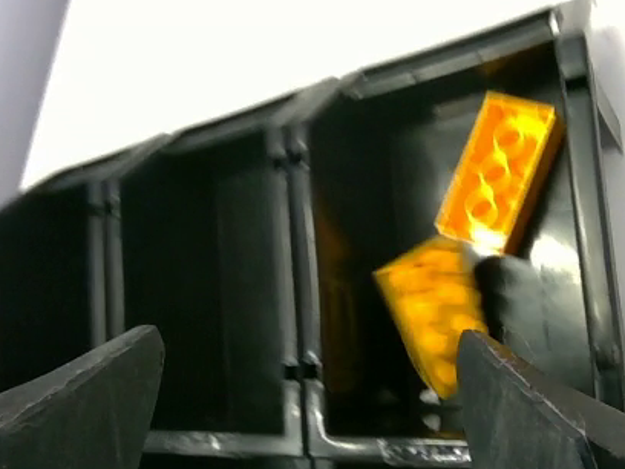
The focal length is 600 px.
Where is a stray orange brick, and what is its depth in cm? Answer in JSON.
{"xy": [507, 157], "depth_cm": 25.6}
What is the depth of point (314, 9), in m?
0.341
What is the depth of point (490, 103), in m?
0.257
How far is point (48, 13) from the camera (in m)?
0.506
